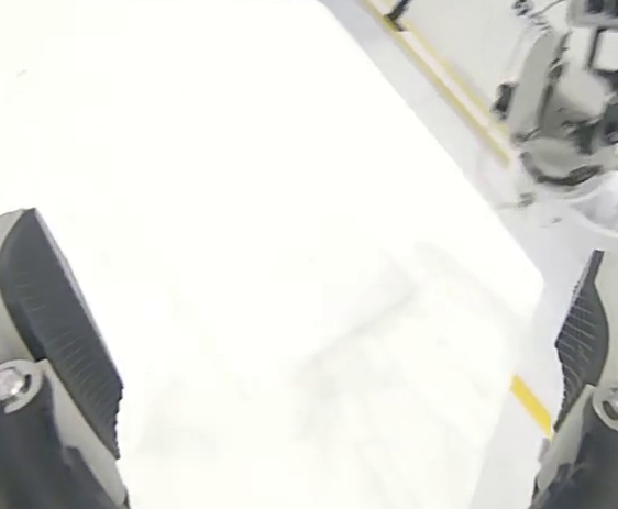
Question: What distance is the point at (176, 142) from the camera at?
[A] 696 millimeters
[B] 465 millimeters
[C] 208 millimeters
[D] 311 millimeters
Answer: B

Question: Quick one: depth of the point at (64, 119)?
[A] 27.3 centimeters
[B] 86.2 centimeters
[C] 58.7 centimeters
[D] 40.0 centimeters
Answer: D

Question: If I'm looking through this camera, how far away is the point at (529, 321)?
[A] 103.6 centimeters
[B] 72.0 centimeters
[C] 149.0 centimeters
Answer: B

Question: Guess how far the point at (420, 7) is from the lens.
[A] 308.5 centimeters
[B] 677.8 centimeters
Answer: A

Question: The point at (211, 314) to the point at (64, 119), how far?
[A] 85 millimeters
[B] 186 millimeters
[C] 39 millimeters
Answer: B

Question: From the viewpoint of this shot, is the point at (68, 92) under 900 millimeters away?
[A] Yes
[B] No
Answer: A

